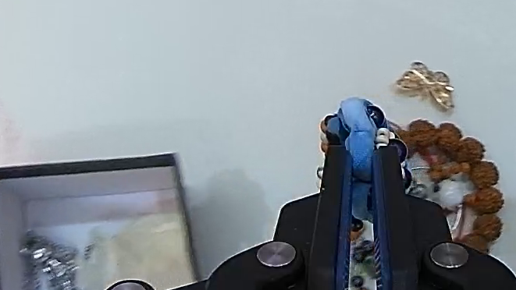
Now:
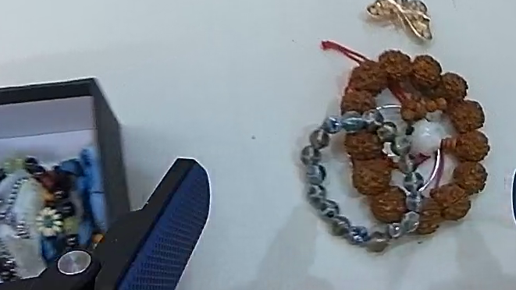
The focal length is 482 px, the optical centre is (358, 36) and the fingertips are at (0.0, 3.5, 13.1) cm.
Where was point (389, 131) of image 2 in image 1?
[421, 191]
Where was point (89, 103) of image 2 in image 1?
[170, 173]
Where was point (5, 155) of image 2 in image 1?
[81, 214]
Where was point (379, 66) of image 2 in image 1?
[409, 135]
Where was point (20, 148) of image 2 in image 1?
[96, 209]
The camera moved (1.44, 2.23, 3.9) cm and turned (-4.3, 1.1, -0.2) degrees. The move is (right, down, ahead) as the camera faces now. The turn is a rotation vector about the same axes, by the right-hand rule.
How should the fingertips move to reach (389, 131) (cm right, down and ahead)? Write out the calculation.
Same point in image 1: (421, 191)
Lens distortion: too large to triangulate
Depth: about 22.5 cm
Right of the camera = (x - centre x) * depth / focal length = (389 - 358) * 22.5 / 482 = 1.4 cm
Down from the camera = (y - centre y) * depth / focal length = (131 - 36) * 22.5 / 482 = 4.4 cm
Offset = (right, down, depth) - fingertips = (1.4, 4.4, 22.5) - (0.0, 3.5, 13.1) = (1.4, 0.9, 9.4) cm
Would closing now pinch that exact spot? no
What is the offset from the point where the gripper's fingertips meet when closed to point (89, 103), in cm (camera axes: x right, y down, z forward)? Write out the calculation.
Same point in image 1: (170, 173)
Lens distortion: too large to triangulate
Depth: about 17.4 cm
Right of the camera: about -11.0 cm
Down from the camera: about 2.7 cm
Offset = (right, down, depth) - fingertips = (-11.0, 2.7, 17.4) - (0.0, 3.5, 13.1) = (-11.0, -0.8, 4.3) cm
Would closing now pinch that exact spot? no
